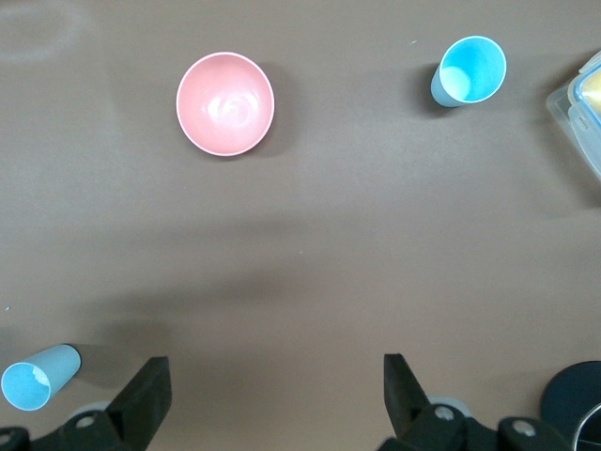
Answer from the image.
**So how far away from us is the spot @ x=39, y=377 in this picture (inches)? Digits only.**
22.5

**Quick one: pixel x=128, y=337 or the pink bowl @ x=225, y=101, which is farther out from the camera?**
pixel x=128, y=337

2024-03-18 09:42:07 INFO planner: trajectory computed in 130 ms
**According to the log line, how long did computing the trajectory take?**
130 ms

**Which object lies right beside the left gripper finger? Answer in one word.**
Cup

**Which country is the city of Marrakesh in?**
Marrakesh is in Morocco.

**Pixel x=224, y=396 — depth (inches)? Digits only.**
23.5

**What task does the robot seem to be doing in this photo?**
It seems to be picking up or tidying cups and a bowl on a table.

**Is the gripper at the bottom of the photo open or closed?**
It is open.

